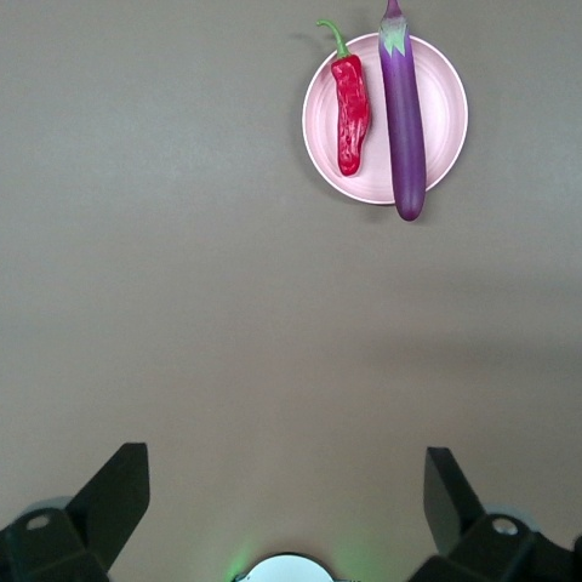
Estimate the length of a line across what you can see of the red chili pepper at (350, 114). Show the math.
Actual size ≈ 15.7 cm
Opposite edges: (337, 28), (358, 166)
Size in the image = √((358 - 337)² + (166 - 28)²) = 140 px
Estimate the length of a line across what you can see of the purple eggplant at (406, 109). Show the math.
Actual size ≈ 3.7 cm
Opposite edges: (387, 111), (420, 108)
Size in the image = √((420 - 387)² + (111 - 108)²) = 33 px
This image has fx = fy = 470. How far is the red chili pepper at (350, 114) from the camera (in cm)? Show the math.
Distance = focal length · actual size / size in the image = 470 · 15.7 / 140 = 52.7 cm
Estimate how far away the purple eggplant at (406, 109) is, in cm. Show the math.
Distance = focal length · actual size / size in the image = 470 · 3.7 / 33 = 52.7 cm
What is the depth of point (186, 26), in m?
0.576
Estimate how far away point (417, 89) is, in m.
0.573
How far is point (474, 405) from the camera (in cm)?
65.4
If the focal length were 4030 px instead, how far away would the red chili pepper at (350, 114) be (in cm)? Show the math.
Distance = focal length · actual size / size in the image = 4030 · 15.7 / 140 = 451.9 cm
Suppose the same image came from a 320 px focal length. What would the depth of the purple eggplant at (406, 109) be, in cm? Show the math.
Distance = focal length · actual size / size in the image = 320 · 3.7 / 33 = 35.9 cm
